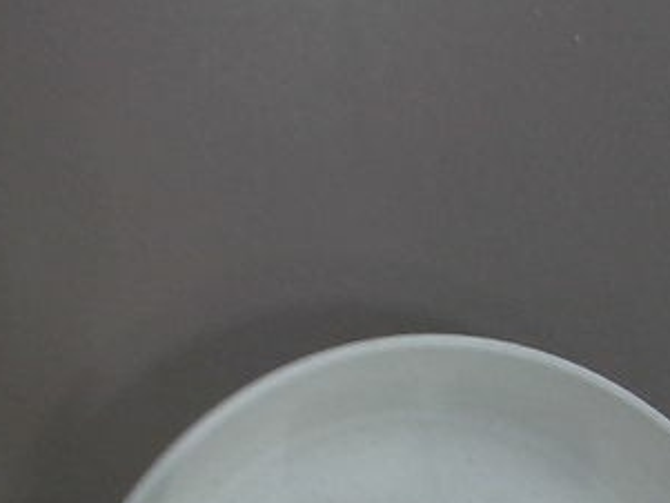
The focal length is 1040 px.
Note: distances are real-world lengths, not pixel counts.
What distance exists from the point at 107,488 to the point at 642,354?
0.154m

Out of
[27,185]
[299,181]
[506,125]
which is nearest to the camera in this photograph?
[27,185]

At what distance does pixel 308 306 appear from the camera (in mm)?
277

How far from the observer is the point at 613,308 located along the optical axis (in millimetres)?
304

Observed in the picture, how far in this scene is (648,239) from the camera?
31.2cm

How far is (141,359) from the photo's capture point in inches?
10.27

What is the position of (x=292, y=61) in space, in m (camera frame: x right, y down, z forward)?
(-0.012, -0.053, 0.290)

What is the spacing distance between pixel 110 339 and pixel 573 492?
5.05 inches

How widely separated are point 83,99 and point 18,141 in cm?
2.1

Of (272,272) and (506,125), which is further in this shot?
(506,125)

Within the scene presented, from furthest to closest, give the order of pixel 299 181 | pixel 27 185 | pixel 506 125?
1. pixel 506 125
2. pixel 299 181
3. pixel 27 185

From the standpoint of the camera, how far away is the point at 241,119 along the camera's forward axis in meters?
0.282

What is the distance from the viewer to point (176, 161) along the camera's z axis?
0.274m

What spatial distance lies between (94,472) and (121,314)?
4.0 cm

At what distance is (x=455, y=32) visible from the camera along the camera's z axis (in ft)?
1.006

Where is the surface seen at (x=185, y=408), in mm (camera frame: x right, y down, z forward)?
(-38, 40, 262)

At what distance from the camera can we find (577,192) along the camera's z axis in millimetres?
308

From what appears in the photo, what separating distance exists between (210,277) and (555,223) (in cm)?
10.2

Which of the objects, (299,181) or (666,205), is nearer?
(299,181)

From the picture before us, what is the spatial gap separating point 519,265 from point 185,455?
11.3cm

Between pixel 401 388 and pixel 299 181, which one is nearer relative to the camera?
pixel 401 388

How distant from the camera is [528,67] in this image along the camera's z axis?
0.312 m

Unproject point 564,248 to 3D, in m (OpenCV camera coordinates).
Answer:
(0.065, -0.001, 0.303)
